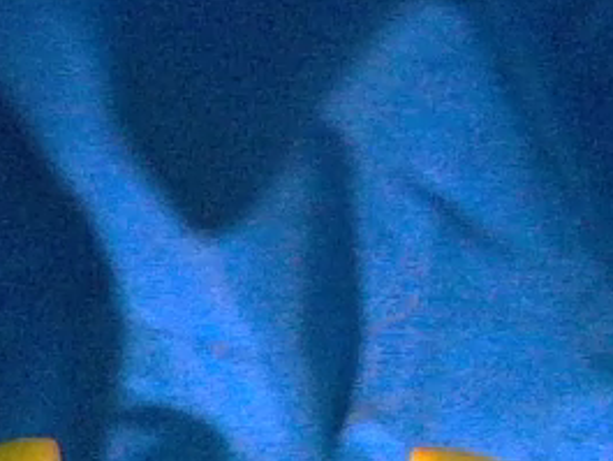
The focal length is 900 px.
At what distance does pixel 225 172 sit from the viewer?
0.391ft

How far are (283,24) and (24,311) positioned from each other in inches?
1.97

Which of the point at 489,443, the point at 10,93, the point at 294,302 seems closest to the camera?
the point at 10,93

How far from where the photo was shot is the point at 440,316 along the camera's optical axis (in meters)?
0.139

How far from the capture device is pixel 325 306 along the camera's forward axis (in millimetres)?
130

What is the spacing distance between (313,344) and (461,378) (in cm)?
2.6

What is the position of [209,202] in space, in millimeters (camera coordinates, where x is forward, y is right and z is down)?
(119, -13, -4)

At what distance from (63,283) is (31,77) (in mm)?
27

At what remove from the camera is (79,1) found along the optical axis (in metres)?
0.107

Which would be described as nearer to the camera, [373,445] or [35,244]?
[35,244]

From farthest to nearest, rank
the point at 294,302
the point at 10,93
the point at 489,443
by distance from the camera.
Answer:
1. the point at 489,443
2. the point at 294,302
3. the point at 10,93

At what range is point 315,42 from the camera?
0.120 meters

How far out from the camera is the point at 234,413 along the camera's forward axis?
0.416ft

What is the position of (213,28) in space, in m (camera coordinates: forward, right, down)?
(0.115, -0.012, -0.026)

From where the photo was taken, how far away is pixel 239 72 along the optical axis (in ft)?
0.384

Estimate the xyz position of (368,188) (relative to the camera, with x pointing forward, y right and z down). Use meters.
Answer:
(0.129, 0.009, -0.006)

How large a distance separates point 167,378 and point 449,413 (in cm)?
4.6

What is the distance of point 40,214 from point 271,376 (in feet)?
0.131

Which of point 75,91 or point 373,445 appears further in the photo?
point 373,445

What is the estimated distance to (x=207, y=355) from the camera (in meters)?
0.123

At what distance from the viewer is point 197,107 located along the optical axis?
0.116m

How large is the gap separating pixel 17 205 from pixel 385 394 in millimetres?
62
